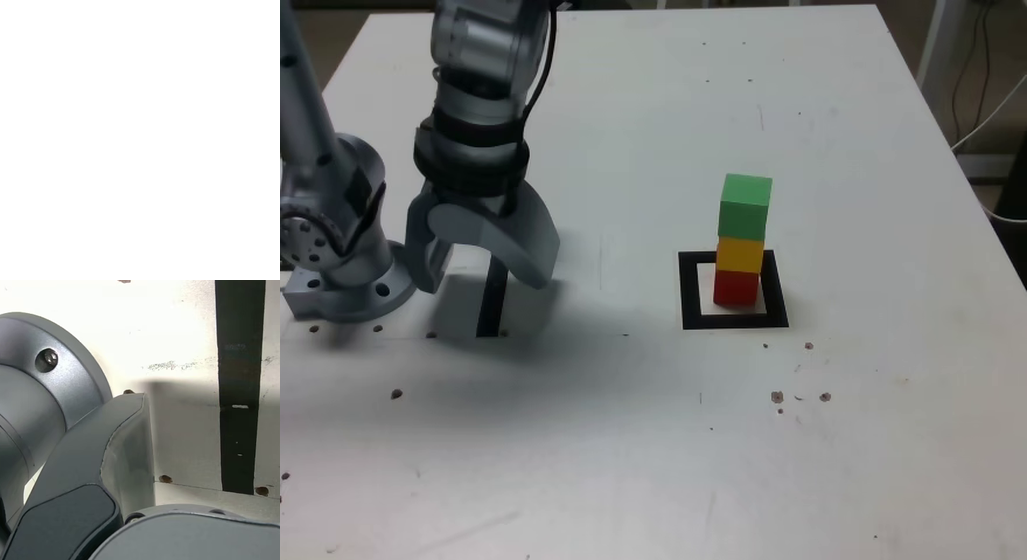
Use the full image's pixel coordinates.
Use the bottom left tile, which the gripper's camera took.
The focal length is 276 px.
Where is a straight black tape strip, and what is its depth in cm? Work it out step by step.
Location: (239, 358)
Opposite edges: (218, 373), (260, 373)
Size in the image = 260 - 218 = 42 px
True size ≈ 2.0 cm
Distance from the camera = focal length × true size / size in the image = 276 × 2.0 / 42 = 13.1 cm
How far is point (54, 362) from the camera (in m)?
0.151
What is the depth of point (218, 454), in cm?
17.0
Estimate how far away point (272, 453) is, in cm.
15.6
